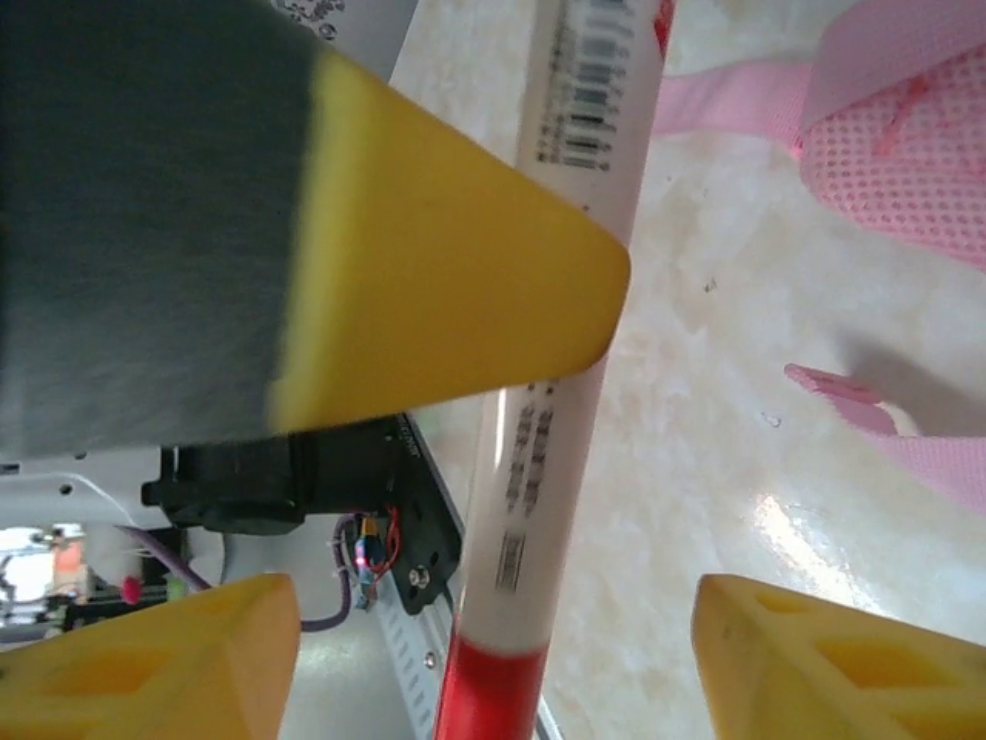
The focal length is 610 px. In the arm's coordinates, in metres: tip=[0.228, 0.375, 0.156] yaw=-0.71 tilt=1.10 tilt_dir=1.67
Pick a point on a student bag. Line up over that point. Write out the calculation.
Student bag: pixel (909, 137)
Where the gripper would land: (497, 605)
Offset right in the picture ≈ 0.026 m
Offset up in the picture ≈ 0.112 m
Picture right, in the arm's axes = (cos(yaw), sin(yaw)) = (cos(-0.71), sin(-0.71)) = (0.758, -0.652)
Picture up, in the arm's axes = (-sin(yaw), cos(yaw)) = (0.652, 0.758)
Move = offset right · picture right + offset up · picture up = 0.026 · (0.758, -0.652) + 0.112 · (0.652, 0.758) = (0.093, 0.068) m
Goal = tip + move = (0.228, 0.375) + (0.093, 0.068) = (0.321, 0.443) m
Length of the move = √(0.093² + 0.068²) = 0.115 m
Lined up before the move (within 0.02 m)? 0.115 ≥ 0.02, so no
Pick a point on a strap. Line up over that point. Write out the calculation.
Strap: pixel (878, 409)
Where the gripper would land: (497, 605)
Offset right in the picture ≈ 0.002 m
Offset up in the picture ≈ 0.042 m
Picture right, in the arm's axes = (cos(yaw), sin(yaw)) = (cos(-0.71), sin(-0.71)) = (0.758, -0.652)
Picture up, in the arm's axes = (-sin(yaw), cos(yaw)) = (0.652, 0.758)
Move = offset right · picture right + offset up · picture up = 0.002 · (0.758, -0.652) + 0.042 · (0.652, 0.758) = (0.029, 0.031) m
Goal = tip + move = (0.228, 0.375) + (0.029, 0.031) = (0.257, 0.406) m
Length of the move = √(0.029² + 0.031²) = 0.042 m
Lined up before the move (within 0.02 m)? 0.042 ≥ 0.02, so no
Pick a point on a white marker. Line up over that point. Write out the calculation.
White marker: pixel (541, 447)
Where the gripper would land: (497, 605)
Offset right in the picture ≈ 0.019 m
Offset up in the picture ≈ 0.022 m
Picture right, in the arm's axes = (cos(yaw), sin(yaw)) = (cos(-0.71), sin(-0.71)) = (0.758, -0.652)
Picture up, in the arm's axes = (-sin(yaw), cos(yaw)) = (0.652, 0.758)
Move = offset right · picture right + offset up · picture up = 0.019 · (0.758, -0.652) + 0.022 · (0.652, 0.758) = (0.029, 0.004) m
Goal = tip + move = (0.228, 0.375) + (0.029, 0.004) = (0.257, 0.379) m
Length of the move = √(0.029² + 0.004²) = 0.029 m
Lined up before the move (within 0.02 m)? 0.029 ≥ 0.02, so no
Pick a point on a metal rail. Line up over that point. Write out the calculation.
Metal rail: pixel (424, 634)
Where the gripper would land: (497, 605)
Offset right in the picture ≈ -0.278 m
Offset up in the picture ≈ -0.063 m
Picture right, in the arm's axes = (cos(yaw), sin(yaw)) = (cos(-0.71), sin(-0.71)) = (0.758, -0.652)
Picture up, in the arm's axes = (-sin(yaw), cos(yaw)) = (0.652, 0.758)
Move = offset right · picture right + offset up · picture up = -0.278 · (0.758, -0.652) + (-0.063) · (0.652, 0.758) = (-0.252, 0.134) m
Goal = tip + move = (0.228, 0.375) + (-0.252, 0.134) = (-0.024, 0.509) m
Length of the move = √((-0.252)² + 0.134²) = 0.285 m
Lined up before the move (within 0.02 m)? 0.285 ≥ 0.02, so no
